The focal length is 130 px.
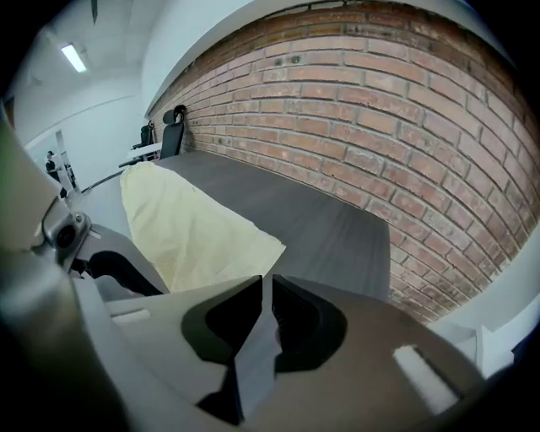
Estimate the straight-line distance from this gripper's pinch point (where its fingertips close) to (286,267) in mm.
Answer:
105

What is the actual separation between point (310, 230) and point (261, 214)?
11.9 cm

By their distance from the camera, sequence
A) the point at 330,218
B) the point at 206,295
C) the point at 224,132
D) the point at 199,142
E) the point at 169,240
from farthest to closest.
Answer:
the point at 199,142
the point at 224,132
the point at 330,218
the point at 169,240
the point at 206,295

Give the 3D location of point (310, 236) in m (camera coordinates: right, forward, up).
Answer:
(0.089, 0.258, -0.050)

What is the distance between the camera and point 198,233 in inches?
9.19

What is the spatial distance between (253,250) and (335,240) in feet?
0.569

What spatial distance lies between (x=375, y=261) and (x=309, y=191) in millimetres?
291

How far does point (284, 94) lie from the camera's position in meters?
0.350

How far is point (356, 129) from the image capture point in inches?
10.98

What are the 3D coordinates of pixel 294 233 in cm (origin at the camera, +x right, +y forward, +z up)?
(5.4, 26.2, -4.3)

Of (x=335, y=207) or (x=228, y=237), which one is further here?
(x=335, y=207)

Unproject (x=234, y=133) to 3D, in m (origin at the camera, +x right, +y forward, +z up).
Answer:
(-0.171, 0.578, 0.405)

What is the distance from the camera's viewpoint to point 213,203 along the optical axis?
1.036 ft

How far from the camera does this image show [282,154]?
473 millimetres

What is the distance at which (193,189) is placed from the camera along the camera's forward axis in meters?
0.367

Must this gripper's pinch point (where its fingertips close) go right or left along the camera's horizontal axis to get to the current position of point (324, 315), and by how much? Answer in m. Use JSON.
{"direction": "right", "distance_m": 0.032}

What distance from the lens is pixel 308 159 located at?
16.40 inches

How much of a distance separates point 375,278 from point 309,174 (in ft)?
1.220

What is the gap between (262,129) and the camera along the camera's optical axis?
0.472m

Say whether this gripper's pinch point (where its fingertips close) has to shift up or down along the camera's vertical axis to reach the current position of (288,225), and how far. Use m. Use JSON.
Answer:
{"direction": "up", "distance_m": 0.024}

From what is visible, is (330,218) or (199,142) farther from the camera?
(199,142)

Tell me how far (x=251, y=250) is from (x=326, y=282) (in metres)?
0.135

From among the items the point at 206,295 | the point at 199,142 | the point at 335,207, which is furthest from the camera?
the point at 199,142

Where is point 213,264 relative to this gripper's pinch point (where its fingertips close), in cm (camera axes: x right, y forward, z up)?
(-8.0, 7.9, -2.9)

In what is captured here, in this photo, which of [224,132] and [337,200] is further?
[224,132]

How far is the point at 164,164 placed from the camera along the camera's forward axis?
0.576 m

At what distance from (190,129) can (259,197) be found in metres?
1.043
